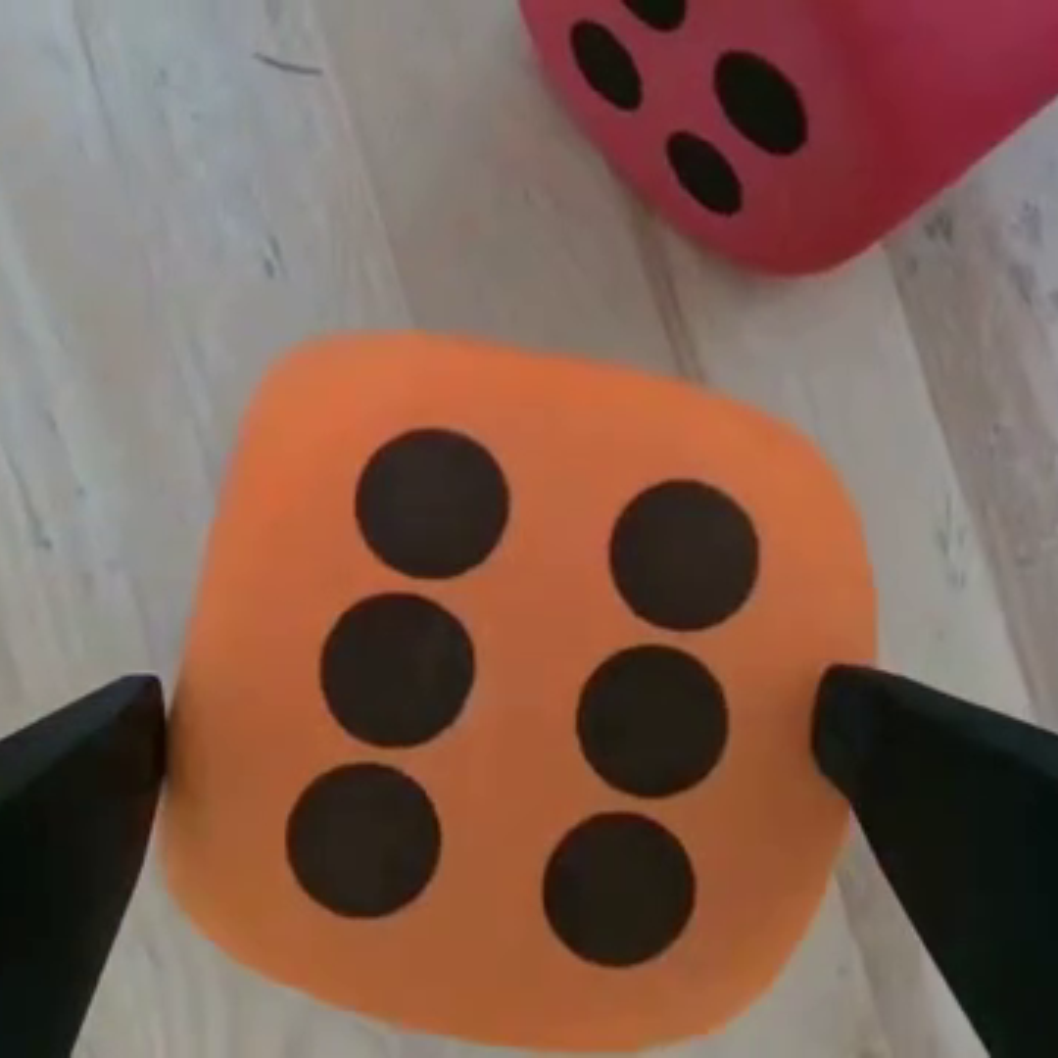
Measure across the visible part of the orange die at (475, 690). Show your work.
Physical size ≈ 6.8 cm
Edge pixels: (192, 634), (809, 757)
Apparent size = √((809 − 192)² + (757 − 634)²) = 629 px
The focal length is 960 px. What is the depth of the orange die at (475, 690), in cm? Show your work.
Depth = focal length × physical size / apparent size = 960 × 6.8 / 629 = 10.4 cm
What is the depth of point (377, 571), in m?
0.101
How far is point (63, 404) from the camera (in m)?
0.182
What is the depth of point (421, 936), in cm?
10.0
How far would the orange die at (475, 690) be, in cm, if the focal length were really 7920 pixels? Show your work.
Depth = focal length × physical size / apparent size = 7920 × 6.8 / 629 = 85.6 cm
